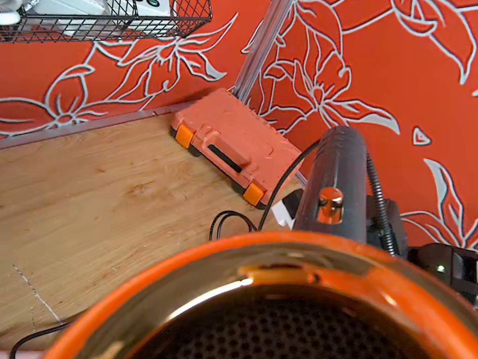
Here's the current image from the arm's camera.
I'm curious how wide the orange case is. Answer: 24.4 cm
What's the distance to the orange case from the camera position? Answer: 74.6 cm
